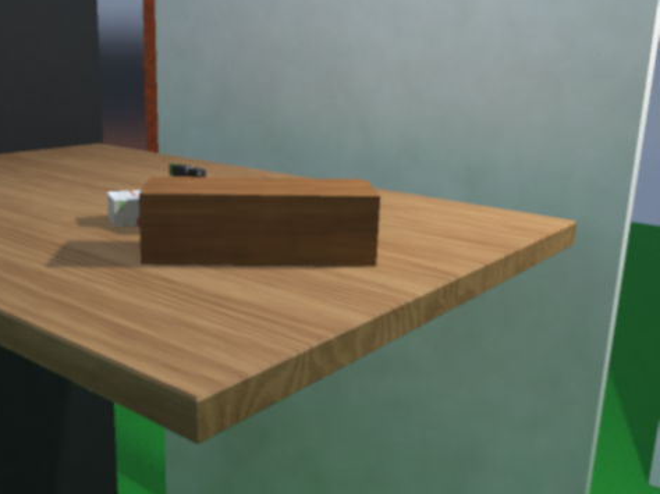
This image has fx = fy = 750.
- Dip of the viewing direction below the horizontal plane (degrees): 15
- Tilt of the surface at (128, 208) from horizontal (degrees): 90
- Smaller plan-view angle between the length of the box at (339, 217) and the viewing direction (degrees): 83
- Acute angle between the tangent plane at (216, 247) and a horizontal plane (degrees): 90
